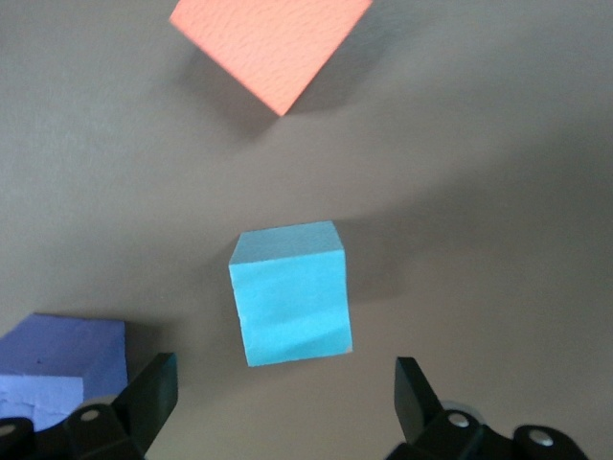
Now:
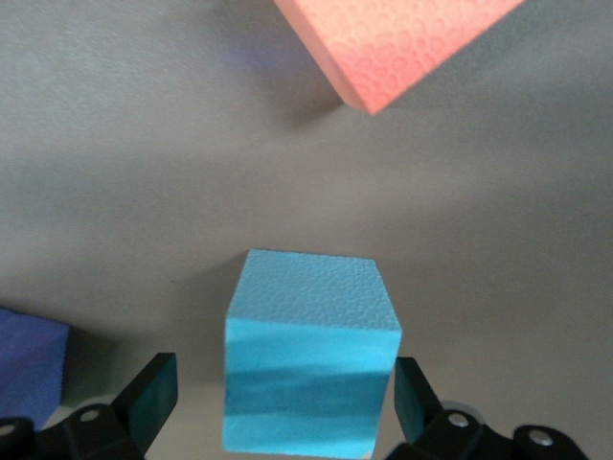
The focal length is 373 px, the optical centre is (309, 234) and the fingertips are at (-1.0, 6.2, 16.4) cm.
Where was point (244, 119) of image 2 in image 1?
[217, 142]
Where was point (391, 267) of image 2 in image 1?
[345, 223]
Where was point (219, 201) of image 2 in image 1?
[212, 202]
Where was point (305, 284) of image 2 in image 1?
[280, 241]
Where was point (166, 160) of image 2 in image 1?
[170, 181]
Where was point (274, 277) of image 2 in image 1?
[259, 242]
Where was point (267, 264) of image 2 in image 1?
[254, 237]
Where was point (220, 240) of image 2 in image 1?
[219, 230]
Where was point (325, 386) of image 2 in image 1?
[305, 298]
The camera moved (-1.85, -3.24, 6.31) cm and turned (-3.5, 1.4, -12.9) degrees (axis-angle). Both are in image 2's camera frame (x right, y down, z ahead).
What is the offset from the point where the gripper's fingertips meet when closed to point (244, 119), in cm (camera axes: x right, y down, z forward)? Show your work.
Match in image 1: (217, 142)
Lens distortion: small
Corrected for the turn = (217, 142) rotated by (3.5, -1.4, 12.9) degrees = (232, 97)
Disparity in y = 97 − 119 = -22 px
Pixels from centre = 97 − 234 = -137 px
Depth = (focal length × move down − pixels from centre × move ahead) ÷ disparity = (373 × (-3.24) − (-137) × 6.31) ÷ (-22) = (-1208.52 − (-864.47)) ÷ (-22) = -344.05 ÷ (-22) = 15.6 cm
Right of the camera = (x − centre x) × depth ÷ focal length = (244 − 309) × 15.6 ÷ 373 = -2.7 cm
Down from the camera = (y − centre y) × depth ÷ focal length = (119 − 234) × 15.6 ÷ 373 = -4.8 cm
From the fingertips = (right, down, depth) − fingertips = (-2.7, -4.8, 15.6) − (-1.0, 6.2, 16.4) = (-1.7, -11.0, -0.8) cm
Would closing now pinch that exact spot? no
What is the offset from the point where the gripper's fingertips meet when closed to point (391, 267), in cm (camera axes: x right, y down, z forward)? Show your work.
Match in image 1: (345, 223)
Lens distortion: small
Corrected for the turn = (345, 223) rotated by (3.5, -1.4, 12.9) degrees = (340, 208)
Disparity in y = 208 − 267 = -59 px
Pixels from centre = 208 − 234 = -26 px
Depth = (focal length × move down − pixels from centre × move ahead) ÷ disparity = (373 × (-3.24) − (-26) × 6.31) ÷ (-59) = (-1208.52 − (-164.06)) ÷ (-59) = -1044.46 ÷ (-59) = 17.7 cm
Right of the camera = (x − centre x) × depth ÷ focal length = (391 − 309) × 17.7 ÷ 373 = 3.9 cm
Down from the camera = (y − centre y) × depth ÷ focal length = (267 − 234) × 17.7 ÷ 373 = 1.6 cm
From the fingertips = (right, down, depth) − fingertips = (3.9, 1.6, 17.7) − (-1.0, 6.2, 16.4) = (4.9, -4.6, 1.3) cm
Would closing now pinch that exact spot? no
